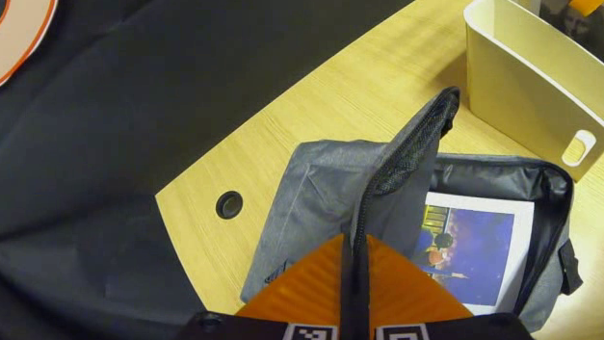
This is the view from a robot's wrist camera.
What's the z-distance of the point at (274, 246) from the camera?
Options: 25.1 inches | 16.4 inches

16.4 inches

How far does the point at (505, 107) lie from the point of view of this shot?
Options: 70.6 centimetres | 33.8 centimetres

33.8 centimetres

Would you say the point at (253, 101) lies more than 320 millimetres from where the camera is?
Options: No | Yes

Yes

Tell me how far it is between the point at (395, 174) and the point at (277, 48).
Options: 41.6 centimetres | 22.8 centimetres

41.6 centimetres

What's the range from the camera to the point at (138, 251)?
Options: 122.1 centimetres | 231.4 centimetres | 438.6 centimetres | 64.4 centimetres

64.4 centimetres

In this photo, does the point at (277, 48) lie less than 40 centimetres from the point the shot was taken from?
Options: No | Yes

No

